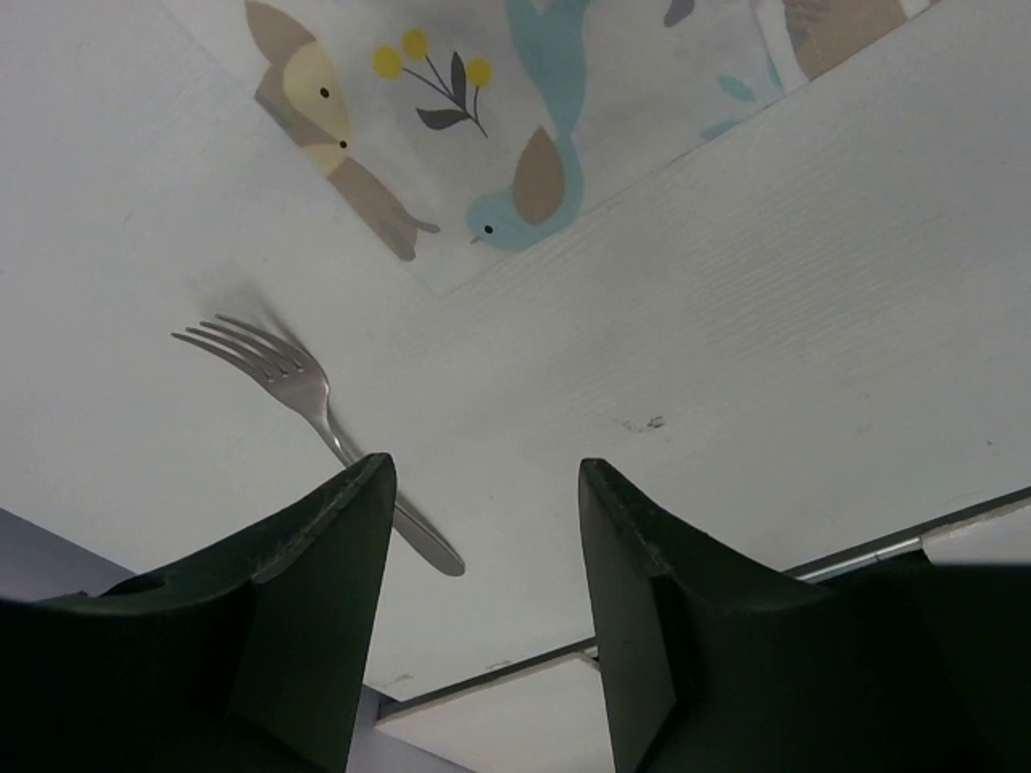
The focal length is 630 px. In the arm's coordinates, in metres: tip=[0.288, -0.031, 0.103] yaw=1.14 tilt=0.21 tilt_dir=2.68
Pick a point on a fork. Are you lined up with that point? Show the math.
Fork: pixel (281, 366)
Where the gripper would land: (493, 289)
Gap right in the picture ≈ -0.081 m
Gap up in the picture ≈ -0.034 m
Picture right, in the arm's axes = (cos(yaw), sin(yaw)) = (cos(1.14), sin(1.14)) = (0.418, 0.909)
Picture up, in the arm's axes = (-sin(yaw), cos(yaw)) = (-0.909, 0.418)
Move = gap right · picture right + gap up · picture up = -0.081 · (0.418, 0.909) + (-0.034) · (-0.909, 0.418) = (-0.003, -0.088) m
New position = tip + move = (0.288, -0.031) + (-0.003, -0.088) = (0.285, -0.119) m
Length of the move = √((-0.003)² + (-0.088)²) = 0.088 m
Lined up (within 0.02 m)? 0.088 ≥ 0.02, so no
